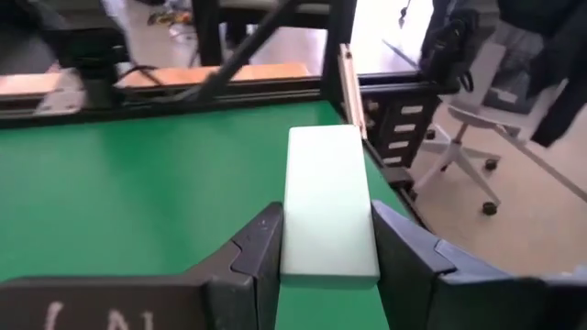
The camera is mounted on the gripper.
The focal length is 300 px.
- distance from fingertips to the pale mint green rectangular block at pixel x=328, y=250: 2.1 centimetres
